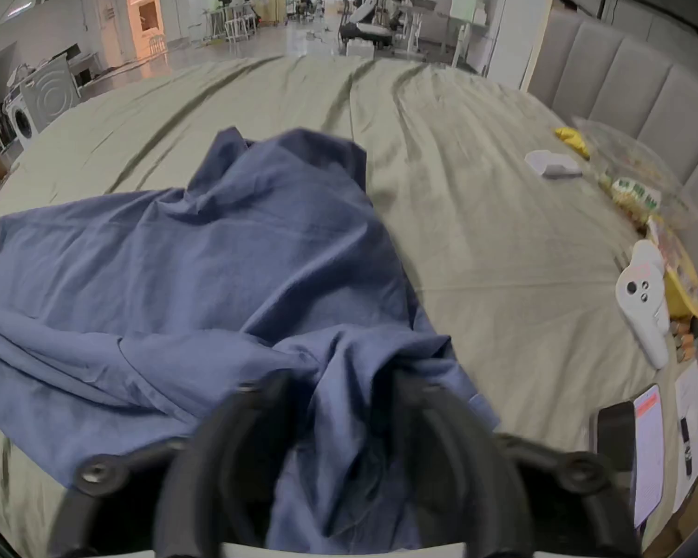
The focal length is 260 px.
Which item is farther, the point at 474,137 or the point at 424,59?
the point at 424,59

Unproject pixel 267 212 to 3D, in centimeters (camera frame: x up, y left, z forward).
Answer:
(4.5, 5.6, 17.0)

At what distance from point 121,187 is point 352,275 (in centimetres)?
31.0

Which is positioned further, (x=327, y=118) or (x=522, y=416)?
(x=327, y=118)

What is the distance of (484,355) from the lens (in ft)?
0.56

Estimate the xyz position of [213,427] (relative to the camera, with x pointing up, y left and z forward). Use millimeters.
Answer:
(-45, 40, 64)

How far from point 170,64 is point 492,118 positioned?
5.05 meters

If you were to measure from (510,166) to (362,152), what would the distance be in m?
0.24

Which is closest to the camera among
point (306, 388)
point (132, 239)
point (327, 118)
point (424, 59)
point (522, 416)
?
point (306, 388)

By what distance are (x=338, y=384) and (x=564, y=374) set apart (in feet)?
0.64

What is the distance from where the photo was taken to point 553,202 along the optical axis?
275 mm

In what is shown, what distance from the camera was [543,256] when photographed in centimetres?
22.3

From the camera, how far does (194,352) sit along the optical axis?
0.12 metres

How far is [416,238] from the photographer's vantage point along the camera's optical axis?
0.22 m

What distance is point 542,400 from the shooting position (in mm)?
151

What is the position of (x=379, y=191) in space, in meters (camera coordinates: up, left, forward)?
(0.085, -0.030, 0.247)

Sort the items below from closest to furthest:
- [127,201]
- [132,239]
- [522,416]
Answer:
1. [522,416]
2. [132,239]
3. [127,201]

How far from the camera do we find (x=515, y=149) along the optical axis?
1.107 ft

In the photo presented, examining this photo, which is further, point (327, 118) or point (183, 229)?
point (327, 118)

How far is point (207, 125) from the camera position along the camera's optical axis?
0.31m

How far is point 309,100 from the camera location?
359 millimetres

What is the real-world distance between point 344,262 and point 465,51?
14.298 feet

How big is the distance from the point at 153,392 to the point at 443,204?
279mm
